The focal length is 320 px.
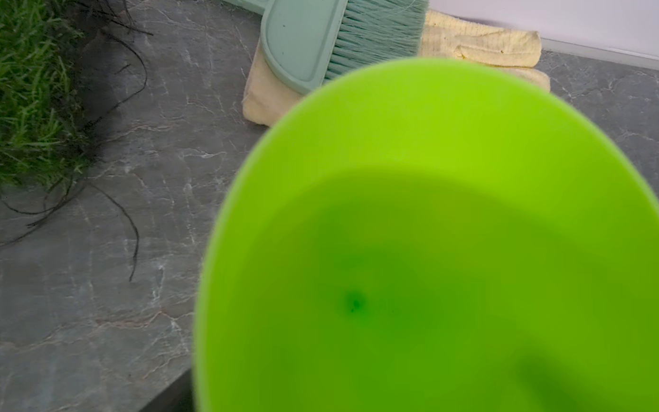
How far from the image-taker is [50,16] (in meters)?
0.185

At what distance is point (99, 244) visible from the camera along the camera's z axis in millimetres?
198

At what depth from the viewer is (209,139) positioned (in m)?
0.219

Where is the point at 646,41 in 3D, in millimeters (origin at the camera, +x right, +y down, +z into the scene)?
(343, -167, 303)

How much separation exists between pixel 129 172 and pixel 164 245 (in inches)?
1.89

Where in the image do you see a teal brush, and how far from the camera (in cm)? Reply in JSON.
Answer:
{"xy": [313, 18], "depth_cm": 23.2}

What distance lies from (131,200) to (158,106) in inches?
2.36

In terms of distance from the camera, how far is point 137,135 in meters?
0.214

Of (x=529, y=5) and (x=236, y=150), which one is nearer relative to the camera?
(x=236, y=150)

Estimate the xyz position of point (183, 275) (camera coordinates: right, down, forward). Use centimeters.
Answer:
(-8.3, 3.8, 19.8)

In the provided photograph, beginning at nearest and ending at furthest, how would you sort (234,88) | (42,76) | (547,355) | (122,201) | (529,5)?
(547,355) → (42,76) → (122,201) → (234,88) → (529,5)

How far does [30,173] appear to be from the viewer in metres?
0.187

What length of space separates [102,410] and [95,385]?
1.2cm

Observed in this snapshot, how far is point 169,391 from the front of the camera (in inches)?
3.31

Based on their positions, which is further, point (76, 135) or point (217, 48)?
point (217, 48)

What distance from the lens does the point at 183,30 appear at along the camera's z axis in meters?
0.235

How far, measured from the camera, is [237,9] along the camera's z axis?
244mm

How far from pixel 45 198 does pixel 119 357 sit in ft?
0.310
